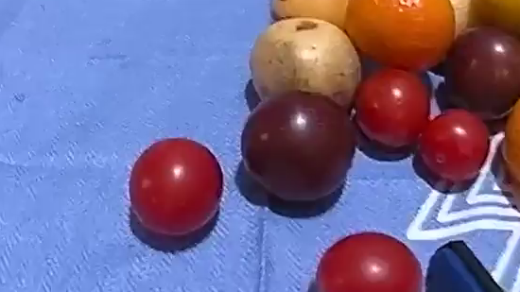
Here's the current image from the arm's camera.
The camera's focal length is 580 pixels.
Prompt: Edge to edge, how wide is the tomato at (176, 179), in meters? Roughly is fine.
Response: 0.03 m

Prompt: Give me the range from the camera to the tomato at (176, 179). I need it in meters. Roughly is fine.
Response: 0.18 m

